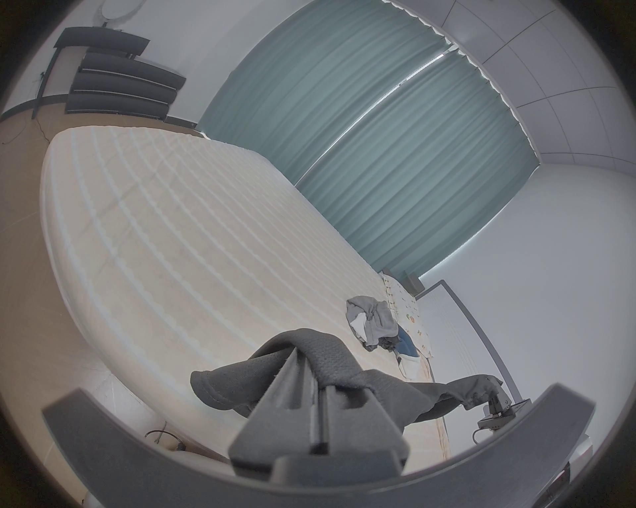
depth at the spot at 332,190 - 1.66 m
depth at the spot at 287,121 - 1.48 m
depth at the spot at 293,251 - 0.69 m
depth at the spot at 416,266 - 1.78 m
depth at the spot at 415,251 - 1.72 m
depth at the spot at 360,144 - 1.44 m
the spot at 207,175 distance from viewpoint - 0.57 m
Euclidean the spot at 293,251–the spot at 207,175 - 0.46 m
